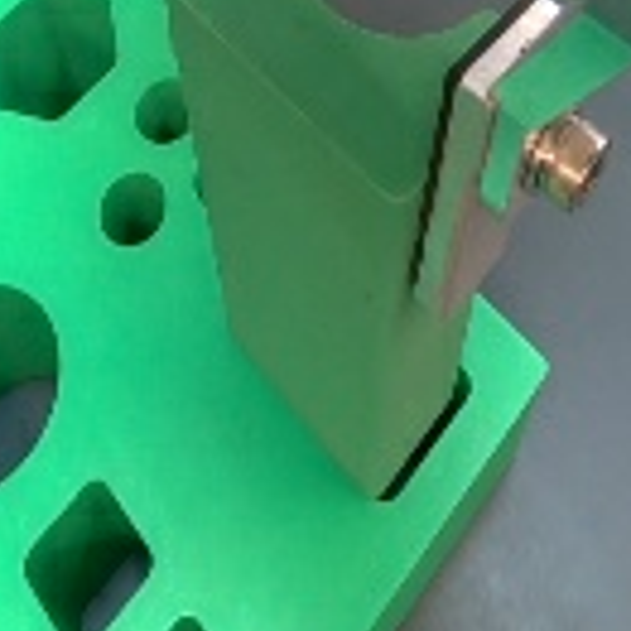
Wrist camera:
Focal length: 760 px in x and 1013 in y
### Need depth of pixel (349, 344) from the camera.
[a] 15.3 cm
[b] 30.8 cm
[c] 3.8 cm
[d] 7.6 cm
[a]

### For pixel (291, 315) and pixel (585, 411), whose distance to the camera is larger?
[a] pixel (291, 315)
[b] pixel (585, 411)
[b]

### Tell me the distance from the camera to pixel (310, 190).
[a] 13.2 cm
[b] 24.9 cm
[a]

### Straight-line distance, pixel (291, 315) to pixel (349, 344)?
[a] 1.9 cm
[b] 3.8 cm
[a]

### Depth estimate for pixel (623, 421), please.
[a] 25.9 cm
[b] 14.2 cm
[a]

